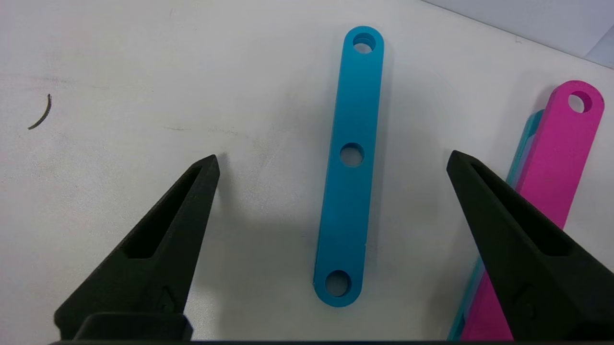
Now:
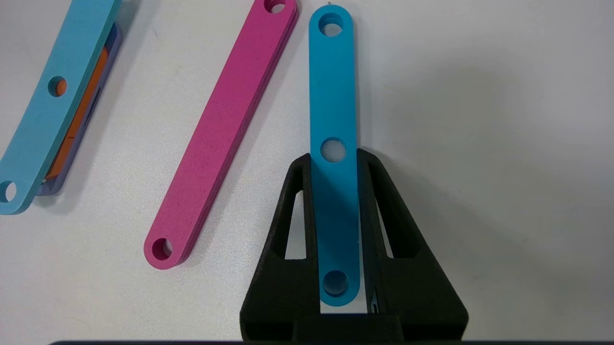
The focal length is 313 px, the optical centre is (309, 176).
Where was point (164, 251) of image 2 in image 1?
out of view
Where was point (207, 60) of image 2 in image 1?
out of view
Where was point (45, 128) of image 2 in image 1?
out of view
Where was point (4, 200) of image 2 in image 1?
out of view
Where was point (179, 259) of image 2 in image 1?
out of view
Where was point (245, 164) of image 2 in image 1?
out of view
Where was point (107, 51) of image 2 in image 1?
out of view
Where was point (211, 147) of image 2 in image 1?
out of view
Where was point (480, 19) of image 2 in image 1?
out of view
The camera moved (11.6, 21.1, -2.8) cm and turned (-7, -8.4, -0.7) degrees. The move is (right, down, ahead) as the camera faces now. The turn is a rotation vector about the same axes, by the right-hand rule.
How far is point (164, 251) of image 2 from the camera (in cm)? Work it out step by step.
Same point in image 1: out of view, so can't triangulate
Depth by eye ≈ 13.4 cm
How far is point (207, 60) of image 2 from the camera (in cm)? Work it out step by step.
Same point in image 1: out of view, so can't triangulate
Depth by eye ≈ 13.8 cm
